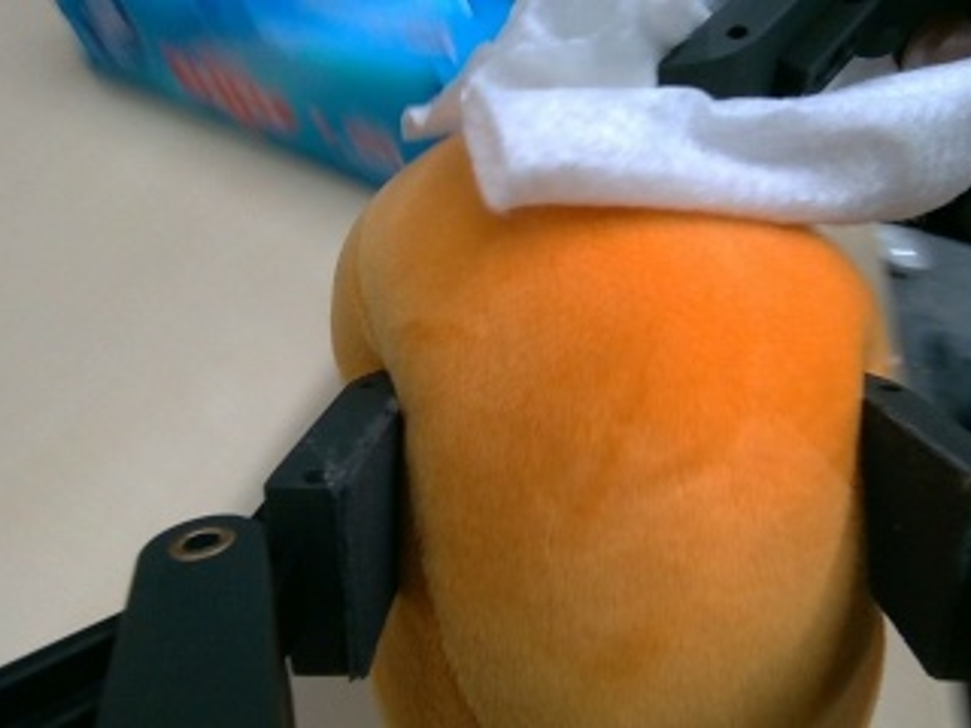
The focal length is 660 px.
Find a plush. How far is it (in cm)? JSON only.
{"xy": [626, 350], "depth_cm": 7.6}
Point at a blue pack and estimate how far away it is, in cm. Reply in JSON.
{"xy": [307, 68], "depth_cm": 25.6}
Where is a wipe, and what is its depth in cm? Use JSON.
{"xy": [863, 153], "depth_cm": 10.5}
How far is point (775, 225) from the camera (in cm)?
9.8
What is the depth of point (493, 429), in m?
0.08
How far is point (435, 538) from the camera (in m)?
0.08
